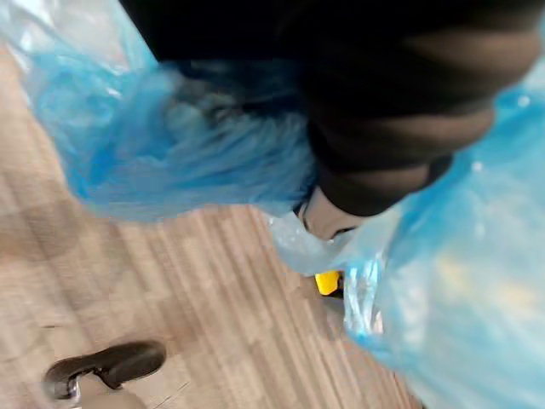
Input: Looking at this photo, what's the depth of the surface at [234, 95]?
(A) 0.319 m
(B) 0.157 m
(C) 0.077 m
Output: (C)
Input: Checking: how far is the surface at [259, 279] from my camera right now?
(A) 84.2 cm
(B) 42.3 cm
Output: (A)
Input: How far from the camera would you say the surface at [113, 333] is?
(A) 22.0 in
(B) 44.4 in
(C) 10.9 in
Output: (A)
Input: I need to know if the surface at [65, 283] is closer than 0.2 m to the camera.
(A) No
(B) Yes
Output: (A)
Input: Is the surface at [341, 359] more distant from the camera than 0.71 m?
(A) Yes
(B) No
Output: (A)
